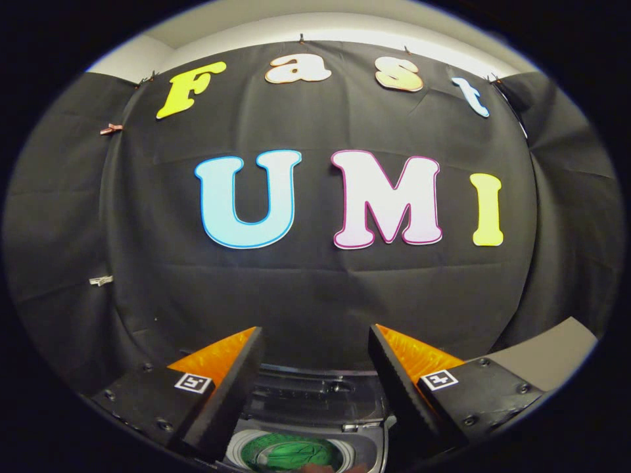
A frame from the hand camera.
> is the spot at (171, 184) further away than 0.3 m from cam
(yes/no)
Yes.
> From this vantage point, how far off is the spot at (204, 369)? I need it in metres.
0.078 m.
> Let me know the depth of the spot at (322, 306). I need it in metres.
0.620 m.
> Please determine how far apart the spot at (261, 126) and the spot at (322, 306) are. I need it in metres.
0.676 m.
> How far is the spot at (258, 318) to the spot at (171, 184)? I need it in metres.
0.594 m.
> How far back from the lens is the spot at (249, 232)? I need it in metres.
0.613 m.
